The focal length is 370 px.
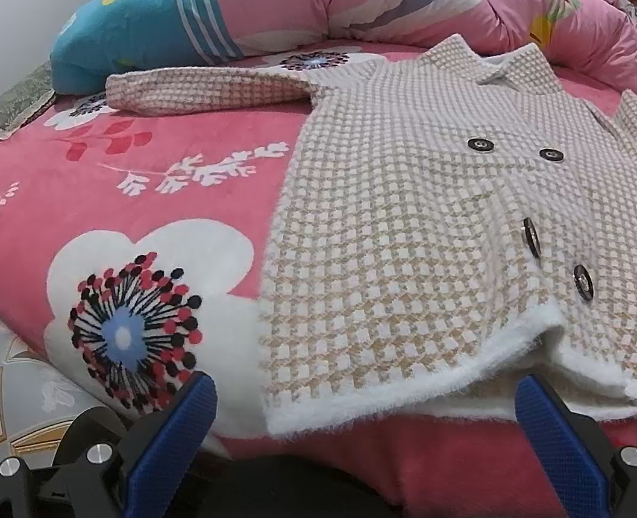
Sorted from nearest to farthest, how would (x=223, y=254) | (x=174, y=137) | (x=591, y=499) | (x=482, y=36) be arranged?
(x=591, y=499) < (x=223, y=254) < (x=174, y=137) < (x=482, y=36)

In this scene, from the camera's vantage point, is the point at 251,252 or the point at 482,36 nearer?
the point at 251,252

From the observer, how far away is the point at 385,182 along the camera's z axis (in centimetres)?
29.2

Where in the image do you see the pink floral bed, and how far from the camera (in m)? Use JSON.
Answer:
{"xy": [60, 208], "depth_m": 0.353}

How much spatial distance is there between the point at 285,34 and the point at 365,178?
54.5 centimetres

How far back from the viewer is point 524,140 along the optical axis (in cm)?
35.6

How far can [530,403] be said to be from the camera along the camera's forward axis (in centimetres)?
9.0

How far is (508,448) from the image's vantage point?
7.31 inches

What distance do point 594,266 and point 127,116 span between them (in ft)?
2.12

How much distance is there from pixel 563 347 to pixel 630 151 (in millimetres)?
399

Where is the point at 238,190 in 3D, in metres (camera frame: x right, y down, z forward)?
(-0.076, -0.064, 0.340)

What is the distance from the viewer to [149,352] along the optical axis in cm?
24.0

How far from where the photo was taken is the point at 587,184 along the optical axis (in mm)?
304

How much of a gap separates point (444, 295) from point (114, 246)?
27.5cm

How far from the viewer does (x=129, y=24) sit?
557 millimetres

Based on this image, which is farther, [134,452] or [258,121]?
[258,121]

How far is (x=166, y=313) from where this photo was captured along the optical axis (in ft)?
0.82

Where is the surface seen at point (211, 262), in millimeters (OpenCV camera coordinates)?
(-83, 2, 278)
